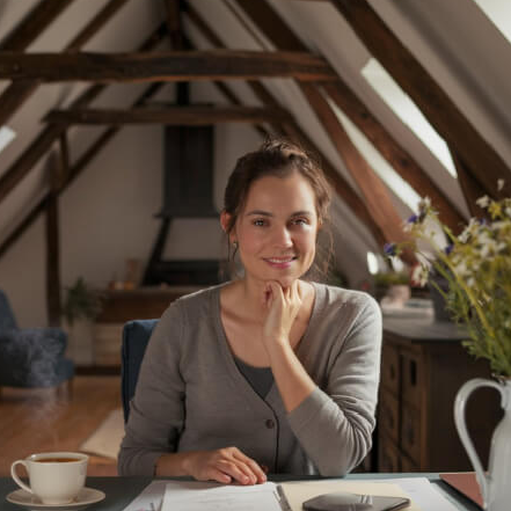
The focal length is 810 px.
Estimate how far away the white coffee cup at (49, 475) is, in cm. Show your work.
Opposite edges: (10, 474), (87, 474)
Physical size ≈ 10.7 cm
Size in pixels = 87 - 10 = 77 px
Distance from the camera = focal length * physical size / size in pixels = 810 * 10.7 / 77 = 112.6 cm
